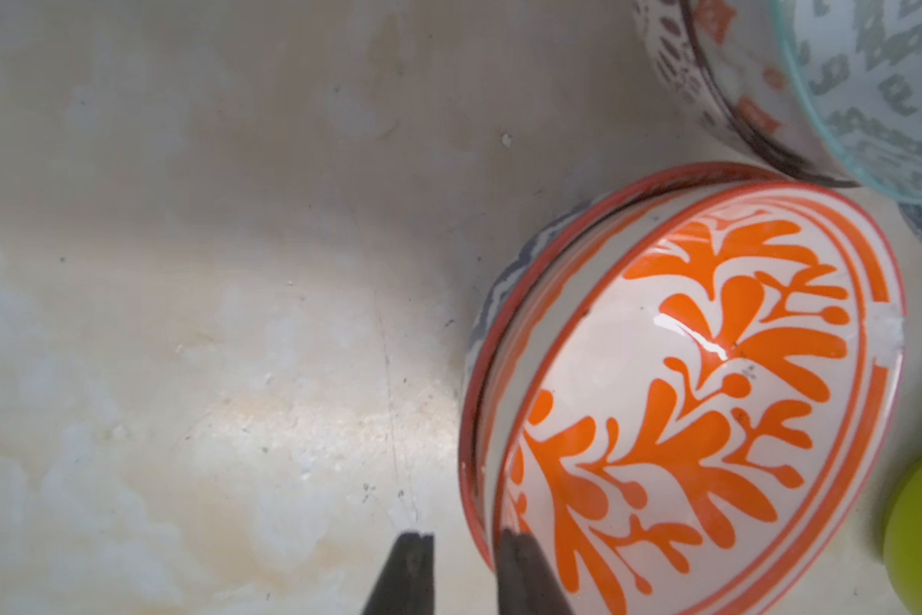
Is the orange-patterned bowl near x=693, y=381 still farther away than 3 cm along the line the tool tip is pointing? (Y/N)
Y
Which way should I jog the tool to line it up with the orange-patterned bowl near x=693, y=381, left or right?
right
